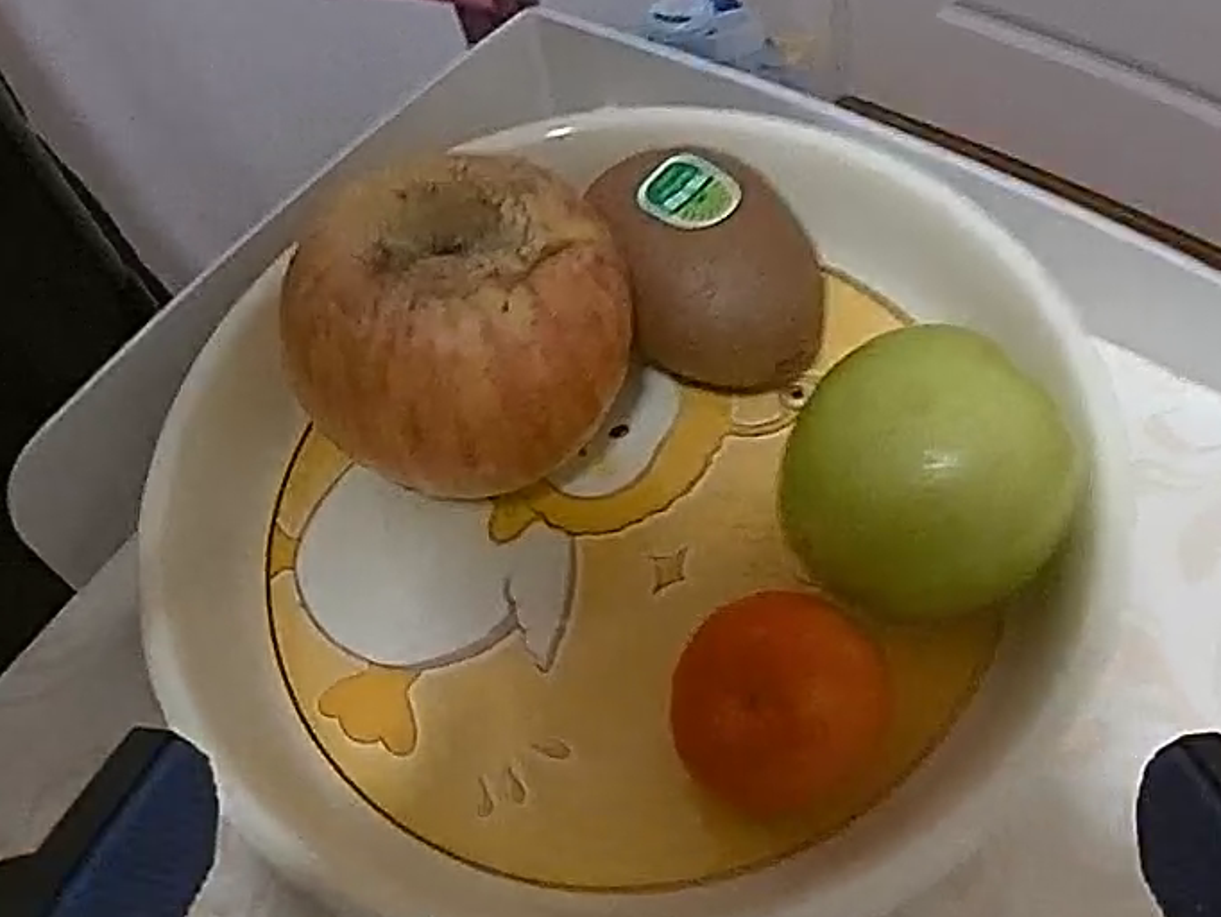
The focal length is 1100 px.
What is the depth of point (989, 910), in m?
0.18
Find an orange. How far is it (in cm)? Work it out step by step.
Pixel: (777, 677)
Endpoints: (707, 788), (846, 615)
Apparent size = sqrt((846 - 707)^2 + (788 - 615)^2) = 222 px
Real size: about 3.8 cm
Depth = focal length * real size / apparent size = 1100 * 3.8 / 222 = 18.8 cm
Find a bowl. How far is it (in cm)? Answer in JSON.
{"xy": [450, 839], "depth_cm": 19.8}
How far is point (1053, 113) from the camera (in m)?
1.25
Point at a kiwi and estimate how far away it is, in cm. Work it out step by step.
Pixel: (718, 257)
Endpoints: (675, 146), (756, 387)
Apparent size = sqrt((756 - 675)^2 + (387 - 146)^2) = 254 px
Real size: about 5.7 cm
Depth = focal length * real size / apparent size = 1100 * 5.7 / 254 = 24.7 cm
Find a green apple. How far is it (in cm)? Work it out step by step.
Pixel: (928, 459)
Endpoints: (821, 380), (1030, 581)
Apparent size = sqrt((1030 - 821)^2 + (581 - 380)^2) = 290 px
Real size: about 5.2 cm
Depth = focal length * real size / apparent size = 1100 * 5.2 / 290 = 19.7 cm
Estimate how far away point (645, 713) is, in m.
0.21
